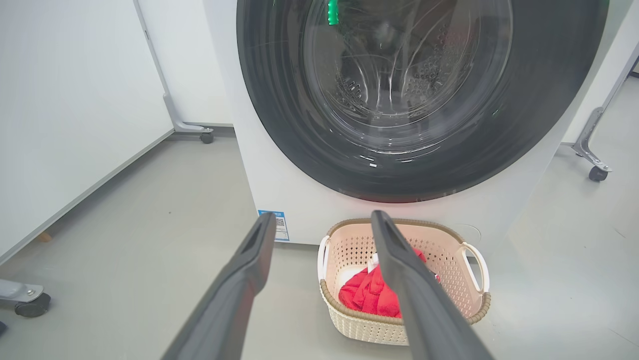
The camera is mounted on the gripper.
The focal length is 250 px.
Would you say the washing machine door at pixel [538, 100] lies more than 50 centimetres from where the camera is? (Y/N) N
Please tell me the depth of pixel [487, 166] as seen from the camera. Measure in centimetres. Tell me briefly. Its depth is about 35.2 centimetres.
How much is the distance from the washing machine door at pixel [538, 100] to pixel [408, 214]? Measure in centimetres. Tell me briefly. I'd say 27.4 centimetres.
camera to pixel [184, 245] distance pls
Measure in centimetres. Tell me briefly. Approximately 62.6 centimetres.
Depth estimate for pixel [447, 135], please. Measure in centimetres. Tell me briefly. It's 37.8 centimetres away.
How far off is pixel [408, 214] from whoever took this picture? Measure in centimetres. Tell me briefly. Close to 48.7 centimetres.
